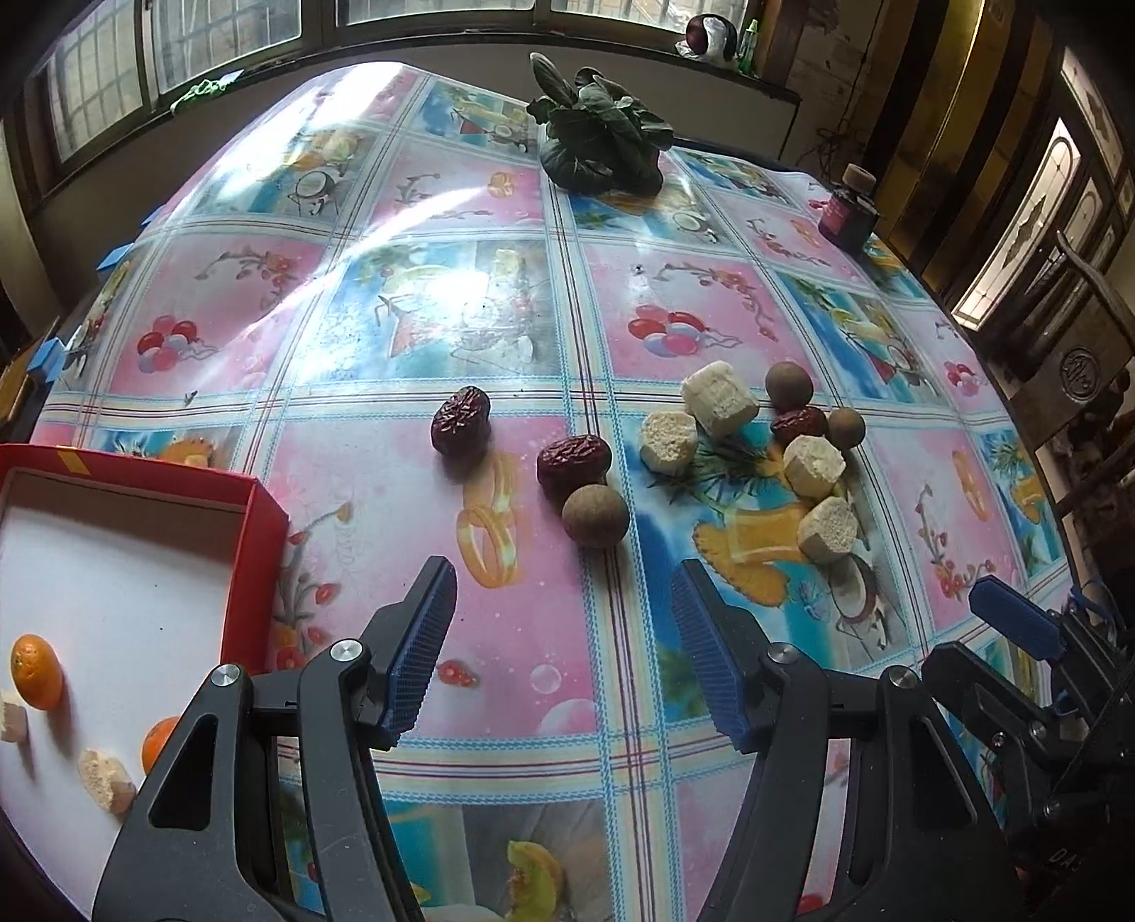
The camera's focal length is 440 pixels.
[request] which direction does the beige chunk @ [814, 462] need to be dragged to reach the brown round fruit @ [596, 516], right or left?
[reply] left
[request] Looking at this image, is the brown round fruit @ [596, 516] narrow enough for a gripper whose fingers open to 2 inches? Write 1 for yes and 0 for no.
[reply] 1
